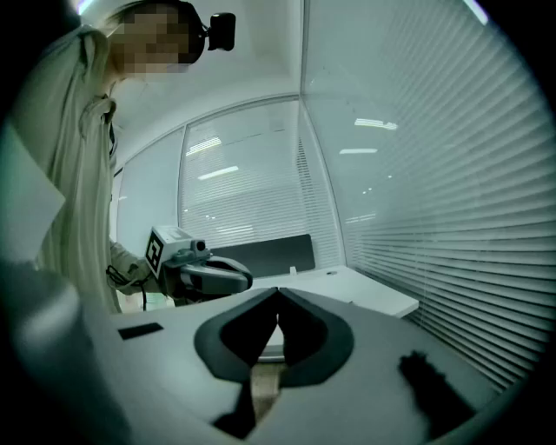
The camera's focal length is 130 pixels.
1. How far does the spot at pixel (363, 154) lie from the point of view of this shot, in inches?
approximately 19.9 inches
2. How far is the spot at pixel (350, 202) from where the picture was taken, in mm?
approximately 724 millimeters
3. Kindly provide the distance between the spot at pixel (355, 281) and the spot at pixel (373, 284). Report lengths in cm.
approximately 9.0 centimeters
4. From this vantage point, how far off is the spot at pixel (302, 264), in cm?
approximately 81.8 centimeters
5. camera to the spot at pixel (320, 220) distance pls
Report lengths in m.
approximately 0.877 meters
